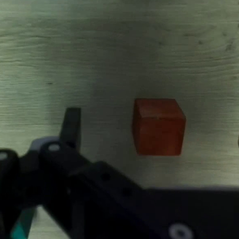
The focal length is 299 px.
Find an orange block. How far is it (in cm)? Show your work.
Location: (159, 132)
Opposite edges: (158, 155), (159, 98)
Size in pixels = sqrt((159 - 158)**2 + (155 - 98)**2) = 57 px
Real size ~ 5.2 cm
Depth = focal length * real size / size in pixels = 299 * 5.2 / 57 = 27.3 cm
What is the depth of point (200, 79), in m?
0.281
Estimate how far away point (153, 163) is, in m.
0.320
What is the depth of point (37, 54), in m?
0.265
